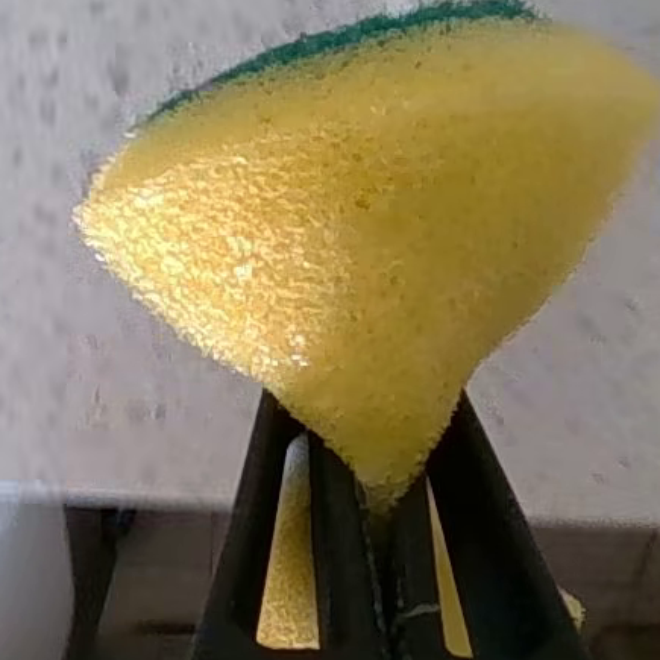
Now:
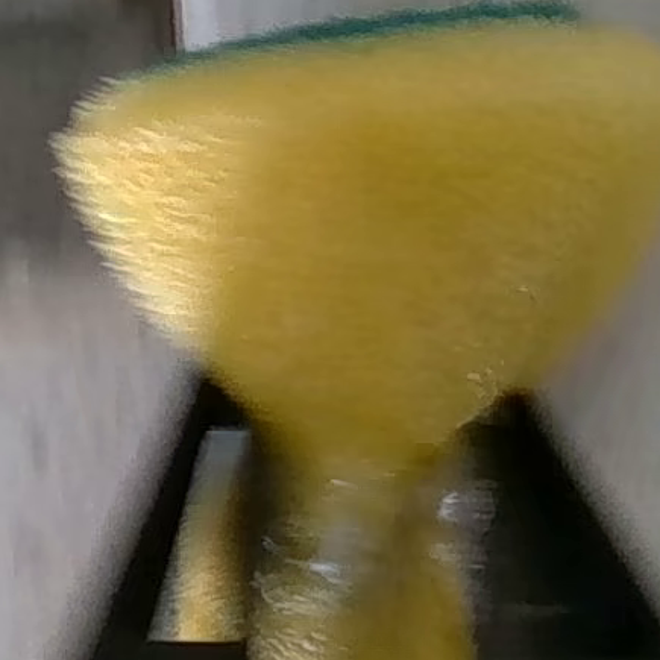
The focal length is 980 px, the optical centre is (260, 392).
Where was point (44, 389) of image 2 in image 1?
[130, 26]
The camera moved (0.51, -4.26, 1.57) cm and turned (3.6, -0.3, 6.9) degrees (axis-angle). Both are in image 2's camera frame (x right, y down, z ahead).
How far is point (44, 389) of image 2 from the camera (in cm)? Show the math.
Match in image 1: (130, 26)
Lens distortion: small
Corrected for the turn = (130, 26) rotated by (-3.6, 0.3, -6.9) degrees = (99, 112)
Disparity in y = 112 - 389 = -277 px
Pixels from centre = 112 - 392 = -280 px
Depth = (focal length * move down - pixels from centre * move ahead) / disparity = (980 * (-4.26) - (-280) * 1.57) / (-277) = (-4174.8 - (-439.6)) / (-277) = -3735.2 / (-277) = 13.5 cm
